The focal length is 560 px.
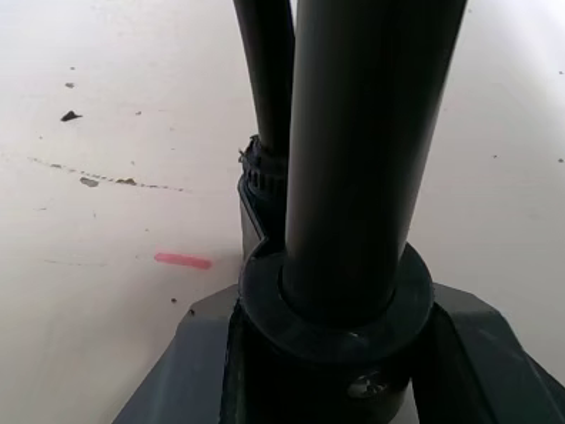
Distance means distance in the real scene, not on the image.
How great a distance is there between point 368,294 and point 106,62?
0.382ft

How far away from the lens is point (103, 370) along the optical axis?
96 mm

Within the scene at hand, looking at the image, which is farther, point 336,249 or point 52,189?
point 52,189

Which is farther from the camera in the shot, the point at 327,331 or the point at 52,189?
the point at 52,189

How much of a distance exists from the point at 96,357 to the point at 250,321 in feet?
0.120

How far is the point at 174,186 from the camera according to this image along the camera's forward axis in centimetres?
12.8

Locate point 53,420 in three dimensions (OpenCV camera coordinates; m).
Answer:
(-0.037, 0.033, 0.089)

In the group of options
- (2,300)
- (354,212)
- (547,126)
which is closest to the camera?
(354,212)

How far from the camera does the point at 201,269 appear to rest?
0.370 feet

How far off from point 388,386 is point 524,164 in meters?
0.099

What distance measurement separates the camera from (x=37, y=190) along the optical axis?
122 millimetres

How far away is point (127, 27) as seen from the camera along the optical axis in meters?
0.172

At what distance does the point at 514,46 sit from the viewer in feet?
0.648

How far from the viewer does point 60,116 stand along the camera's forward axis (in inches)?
5.50

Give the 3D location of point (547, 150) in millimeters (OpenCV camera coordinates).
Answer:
(73, -17, 159)

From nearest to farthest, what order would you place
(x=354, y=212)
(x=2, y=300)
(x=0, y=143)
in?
(x=354, y=212), (x=2, y=300), (x=0, y=143)

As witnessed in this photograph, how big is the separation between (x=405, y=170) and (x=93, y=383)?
2.54 inches

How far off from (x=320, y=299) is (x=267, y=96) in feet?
0.098

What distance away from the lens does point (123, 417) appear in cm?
6.3

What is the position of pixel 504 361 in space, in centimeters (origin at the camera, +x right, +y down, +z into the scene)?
(2.6, 1.8, 6.7)

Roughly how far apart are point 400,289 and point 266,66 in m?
0.036

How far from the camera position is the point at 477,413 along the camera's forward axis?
0.208 feet
